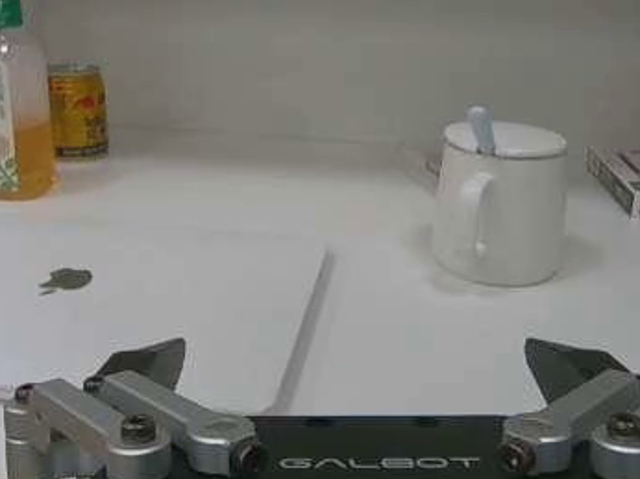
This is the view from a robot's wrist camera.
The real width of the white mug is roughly 0.085 m.
